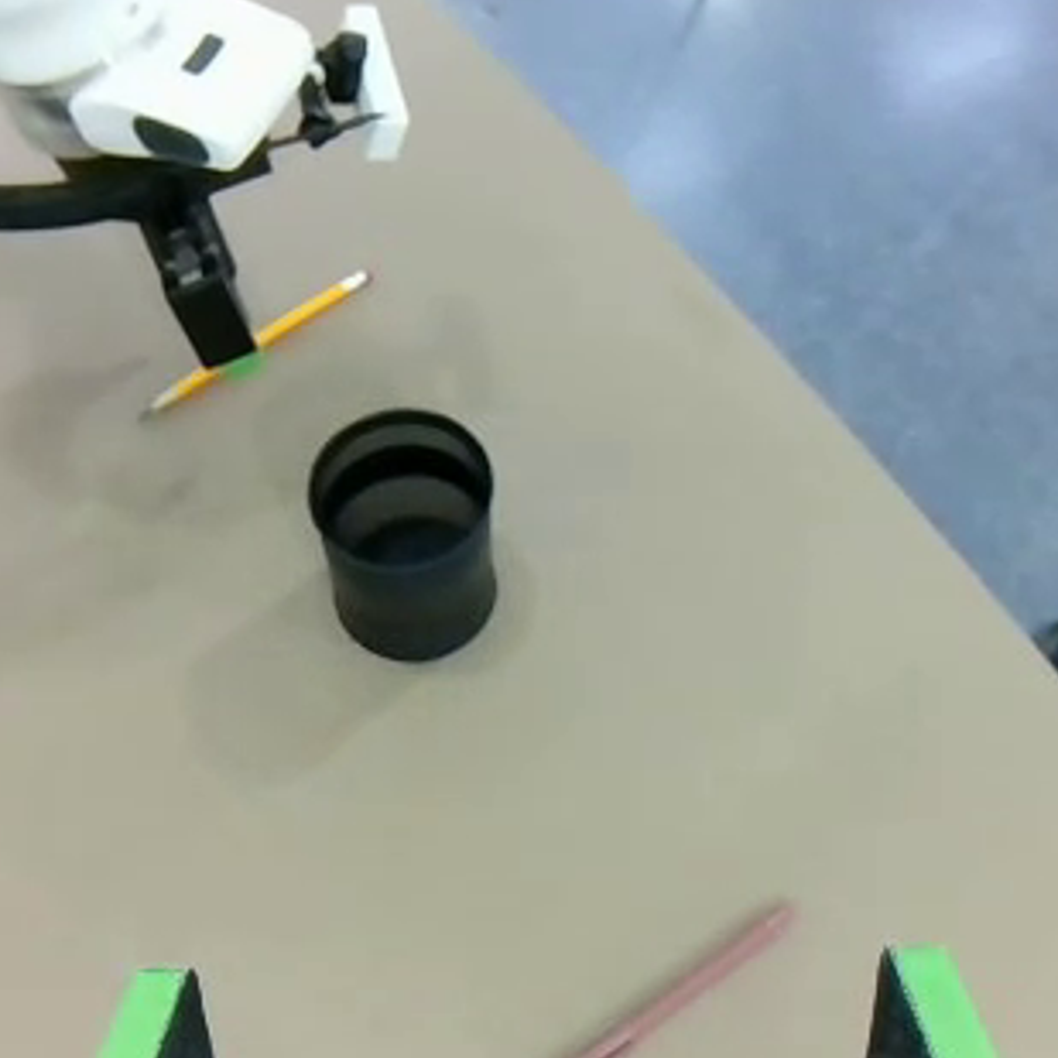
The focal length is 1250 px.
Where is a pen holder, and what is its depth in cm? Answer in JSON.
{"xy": [402, 477], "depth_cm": 58.6}
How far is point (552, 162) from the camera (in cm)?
75.4
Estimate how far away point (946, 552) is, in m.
0.63
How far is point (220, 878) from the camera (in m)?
0.56
